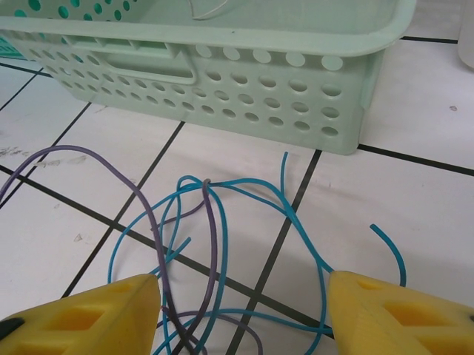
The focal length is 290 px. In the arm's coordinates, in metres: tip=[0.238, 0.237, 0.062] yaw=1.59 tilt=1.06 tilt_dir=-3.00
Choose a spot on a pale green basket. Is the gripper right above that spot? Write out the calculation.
Pale green basket: at (296, 74)
Where the gripper would land: (269, 314)
Error right in the image ~ 0.029 m
Error up in the image ~ 0.083 m
Image right, in the arm's axes = (cos(yaw), sin(yaw)) = (cos(1.59), sin(1.59)) = (-0.019, 1.000)
Image up, in the arm's axes = (-sin(yaw), cos(yaw)) = (-1.000, -0.019)
Move = error right * image right + error up * image up = 0.029 * (-0.019, 1.000) + 0.083 * (-1.000, -0.019) = (-0.084, 0.027) m
Target = tip + move = (0.238, 0.237) + (-0.084, 0.027) = (0.154, 0.264) m
Length of the move = sqrt((-0.084)**2 + 0.027**2) = 0.088 m
Lined up (within 0.02 m)? 0.088 >= 0.02, so no
